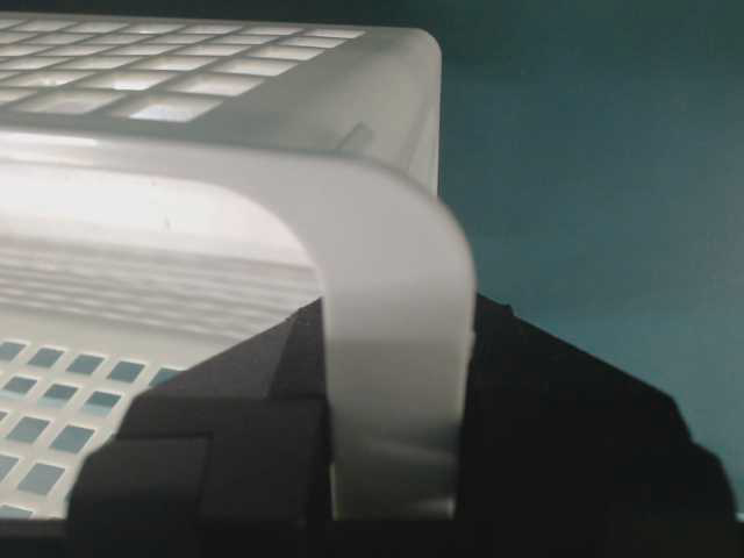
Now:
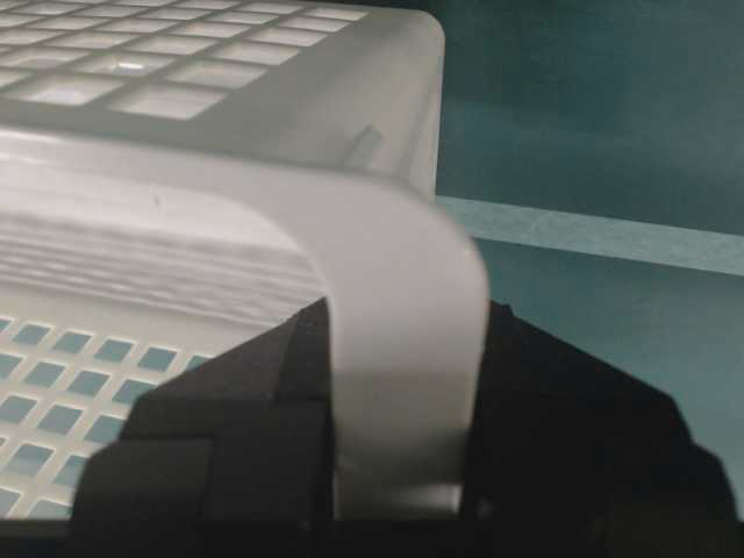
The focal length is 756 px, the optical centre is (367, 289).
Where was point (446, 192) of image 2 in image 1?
hidden
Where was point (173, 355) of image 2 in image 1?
out of view
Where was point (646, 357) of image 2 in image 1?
out of view
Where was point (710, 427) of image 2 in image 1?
out of view
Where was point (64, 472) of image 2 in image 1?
out of view
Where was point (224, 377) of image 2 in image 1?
on the gripper
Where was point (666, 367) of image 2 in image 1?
out of view
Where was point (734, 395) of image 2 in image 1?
out of view
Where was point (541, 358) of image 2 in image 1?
on the gripper
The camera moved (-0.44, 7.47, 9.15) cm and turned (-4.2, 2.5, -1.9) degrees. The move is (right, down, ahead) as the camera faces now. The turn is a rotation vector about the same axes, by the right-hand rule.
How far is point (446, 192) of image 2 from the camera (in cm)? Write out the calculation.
Same point in image 1: hidden, so can't triangulate
Depth ≈ 20.2 cm
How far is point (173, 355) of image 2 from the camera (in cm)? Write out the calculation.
Same point in image 1: out of view, so can't triangulate
Depth ≈ 24.3 cm
